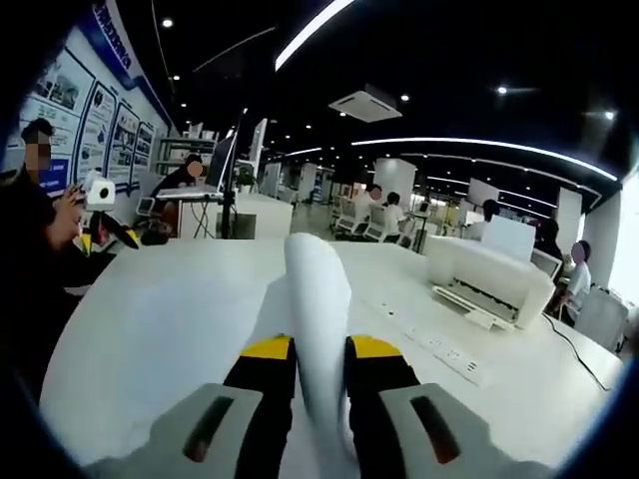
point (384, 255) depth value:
31.1 inches
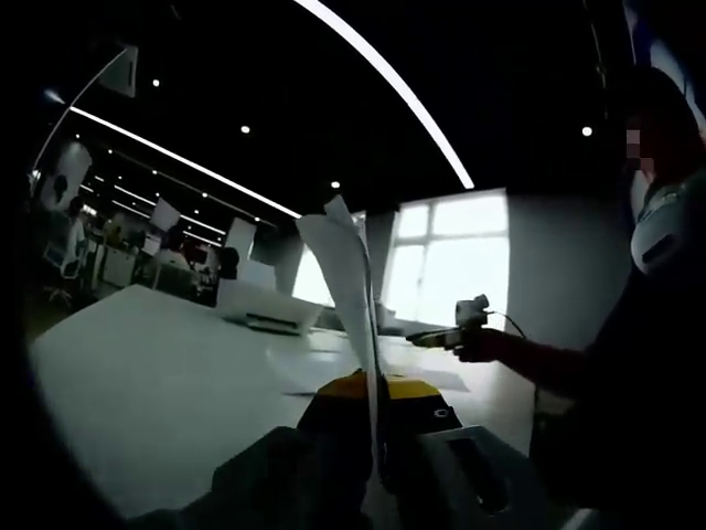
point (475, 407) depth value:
12.0 inches
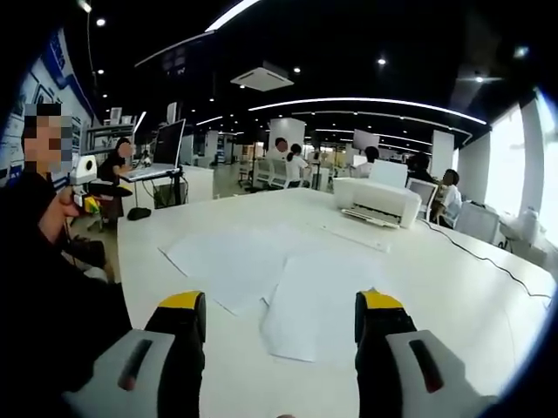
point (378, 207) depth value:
28.9 inches
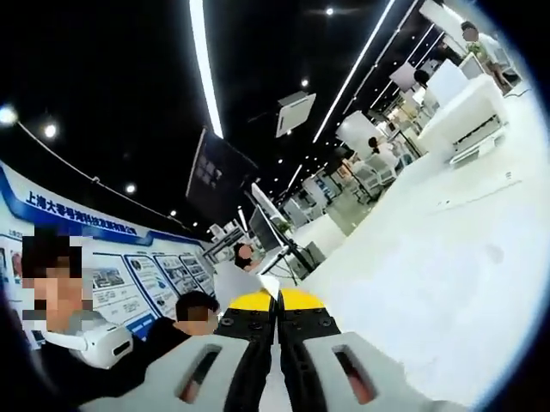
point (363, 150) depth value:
212.0 inches
